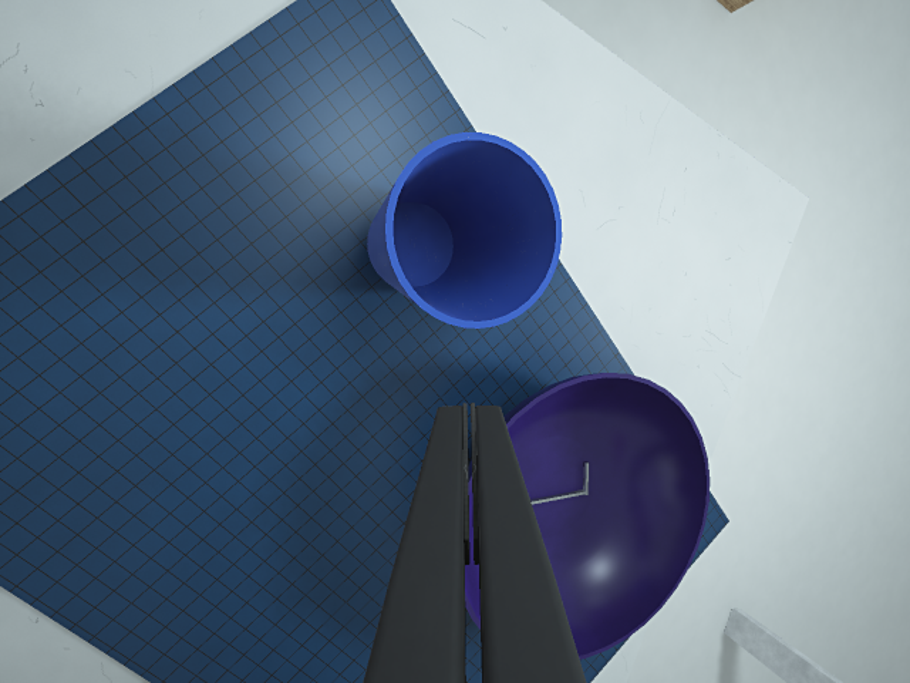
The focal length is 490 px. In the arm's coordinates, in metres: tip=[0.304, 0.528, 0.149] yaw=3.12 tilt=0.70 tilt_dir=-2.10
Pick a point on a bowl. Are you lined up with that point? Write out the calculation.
Bowl: at (623, 505)
Where the gripper would land, going straight down: (361, 339)
Gap right in the image ≈ 0.187 m
Gap up in the image ≈ -0.141 m
Image right, in the arm's axes = (cos(yaw), sin(yaw)) = (cos(3.12), sin(3.12)) = (-1.000, 0.022)
Image up, in the arm's axes = (-sin(yaw), cos(yaw)) = (-0.022, -1.000)
Move = gap right * image right + gap up * image up = 0.187 * (-1.000, 0.022) + (-0.141) * (-0.022, -1.000) = (-0.184, 0.145) m
Goal = tip + move = (0.304, 0.528) + (-0.184, 0.145) = (0.120, 0.673) m
Distance to move = sqrt((-0.184)^2 + 0.145^2) = 0.234 m
Lined up (within 0.02 m)? 0.234 >= 0.02, so no
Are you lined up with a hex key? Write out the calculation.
Hex key: at (568, 494)
Where the gripper would land, going straight down: (361, 339)
Gap right in the image ≈ 0.142 m
Gap up in the image ≈ -0.125 m
Image right, in the arm's axes = (cos(yaw), sin(yaw)) = (cos(3.12), sin(3.12)) = (-1.000, 0.022)
Image up, in the arm's axes = (-sin(yaw), cos(yaw)) = (-0.022, -1.000)
Move = gap right * image right + gap up * image up = 0.142 * (-1.000, 0.022) + (-0.125) * (-0.022, -1.000) = (-0.139, 0.128) m
Goal = tip + move = (0.304, 0.528) + (-0.139, 0.128) = (0.165, 0.656) m
Distance to move = sqrt((-0.139)^2 + 0.128^2) = 0.189 m
Lined up (within 0.02 m)? 0.189 >= 0.02, so no
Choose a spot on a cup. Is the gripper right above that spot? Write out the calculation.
Cup: at (468, 231)
Where the gripper would land, going straight down: (361, 339)
Gap right in the image ≈ 0.061 m
Gap up in the image ≈ 0.061 m
Image right, in the arm's axes = (cos(yaw), sin(yaw)) = (cos(3.12), sin(3.12)) = (-1.000, 0.022)
Image up, in the arm's axes = (-sin(yaw), cos(yaw)) = (-0.022, -1.000)
Move = gap right * image right + gap up * image up = 0.061 * (-1.000, 0.022) + 0.061 * (-0.022, -1.000) = (-0.062, -0.060) m
Goal = tip + move = (0.304, 0.528) + (-0.062, -0.060) = (0.242, 0.468) m
Distance to move = sqrt((-0.062)^2 + (-0.060)^2) = 0.086 m
Lined up (within 0.02 m)? 0.086 >= 0.02, so no
